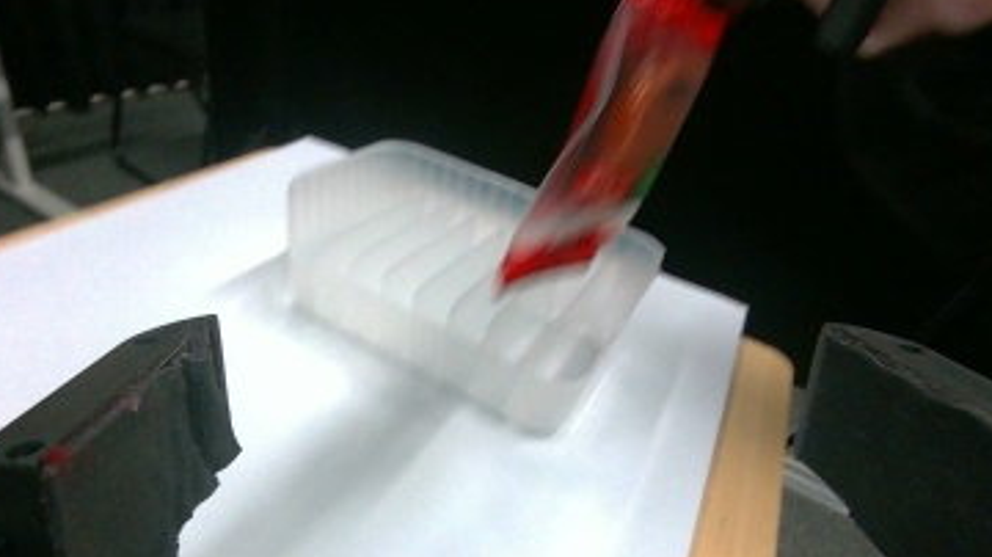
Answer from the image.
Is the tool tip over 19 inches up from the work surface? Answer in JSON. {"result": false}
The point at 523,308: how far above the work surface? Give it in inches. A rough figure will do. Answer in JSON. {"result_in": 2}
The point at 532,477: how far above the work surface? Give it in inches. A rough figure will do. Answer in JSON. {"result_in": 0}
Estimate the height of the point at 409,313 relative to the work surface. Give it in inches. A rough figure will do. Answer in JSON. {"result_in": 2}
